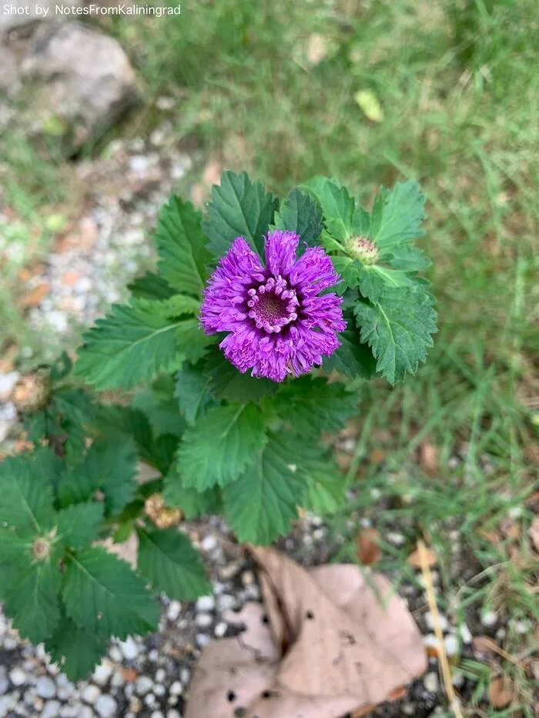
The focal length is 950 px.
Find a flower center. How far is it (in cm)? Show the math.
Location: (272, 305)
Opposite edges: (265, 329), (281, 277)
Size in pixels = sqrt((281 - 265)**2 + (329 - 277)**2) = 54 px
True size ~ 1.5 cm
Distance from the camera = focal length * true size / size in pixels = 950 * 1.5 / 54 = 26.4 cm
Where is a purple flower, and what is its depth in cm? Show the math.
Location: (274, 306)
Opposite edges: (237, 237), (306, 371)
Size in pixels = sqrt((306 - 237)**2 + (371 - 237)**2) = 151 px
True size ~ 4.0 cm
Distance from the camera = focal length * true size / size in pixels = 950 * 4.0 / 151 = 25.2 cm
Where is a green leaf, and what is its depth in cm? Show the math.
Location: (265, 495)
Opposite edges: (246, 540), (286, 445)
Size in pixels = sqrt((286 - 246)**2 + (540 - 445)**2) = 103 px
True size ~ 3.5 cm
Distance from the camera = focal length * true size / size in pixels = 950 * 3.5 / 103 = 32.3 cm
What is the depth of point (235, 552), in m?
0.408
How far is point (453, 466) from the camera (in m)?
0.438
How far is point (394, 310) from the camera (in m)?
0.266
